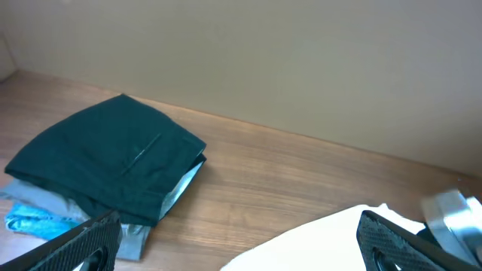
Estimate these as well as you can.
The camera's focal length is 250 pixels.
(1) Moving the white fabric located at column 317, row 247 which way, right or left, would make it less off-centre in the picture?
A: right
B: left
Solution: B
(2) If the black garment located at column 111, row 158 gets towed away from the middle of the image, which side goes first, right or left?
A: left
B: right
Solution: A
